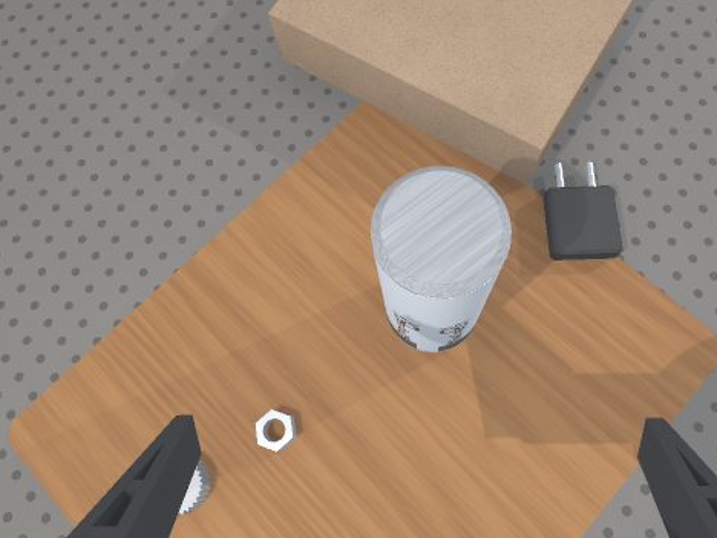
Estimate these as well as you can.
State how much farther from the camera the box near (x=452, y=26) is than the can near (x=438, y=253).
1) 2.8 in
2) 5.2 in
2
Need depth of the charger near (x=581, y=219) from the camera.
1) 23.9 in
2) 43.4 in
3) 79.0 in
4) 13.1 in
4
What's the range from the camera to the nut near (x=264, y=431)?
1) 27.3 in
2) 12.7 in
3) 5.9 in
2
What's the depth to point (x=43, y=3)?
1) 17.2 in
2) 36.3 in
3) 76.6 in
1
